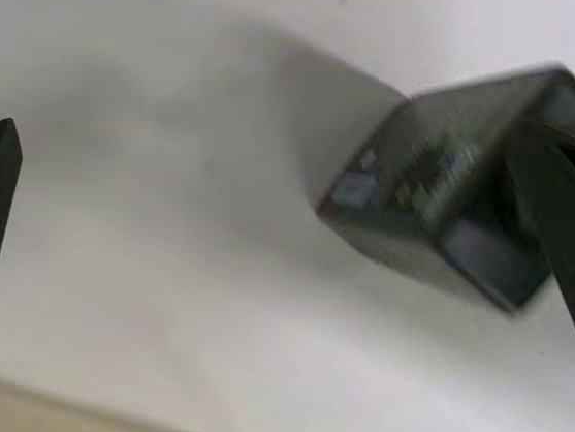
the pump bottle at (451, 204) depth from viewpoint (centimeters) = 17.1
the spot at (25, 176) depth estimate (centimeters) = 24.0
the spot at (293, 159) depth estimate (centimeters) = 26.3
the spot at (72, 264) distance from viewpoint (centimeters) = 24.6
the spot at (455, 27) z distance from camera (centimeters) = 27.5
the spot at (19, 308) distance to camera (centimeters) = 24.3
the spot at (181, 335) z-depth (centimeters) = 25.8
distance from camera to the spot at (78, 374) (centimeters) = 25.0
